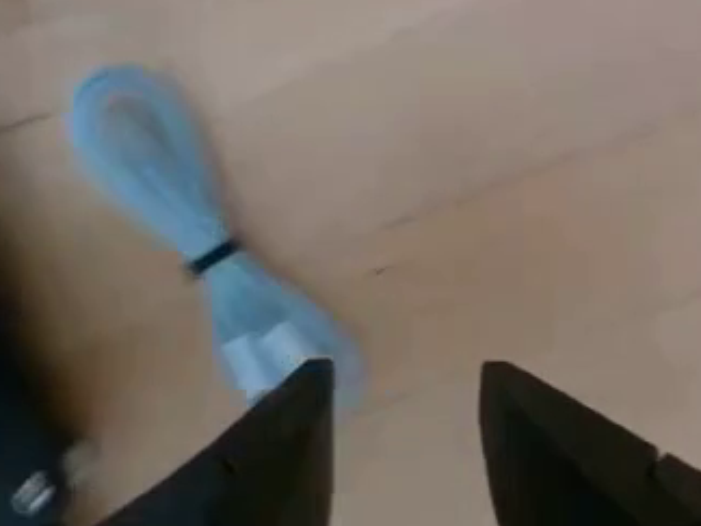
Q1. Camera distance of the surface at (351, 29)?
A1. 0.178 m

Q2. Find the depth of the surface at (511, 35).
A2. 0.176 m

Q3. distance from camera to the surface at (355, 211)?
A3. 0.184 m

Q4. Tell me the distance between the surface at (85, 237) and the surface at (31, 265).
A4. 0.018 m

Q5. Give an estimate of the distance between the surface at (596, 278) and the surface at (511, 35).
A5. 0.065 m

Q6. Let me know the depth of the surface at (85, 237).
A6. 0.190 m

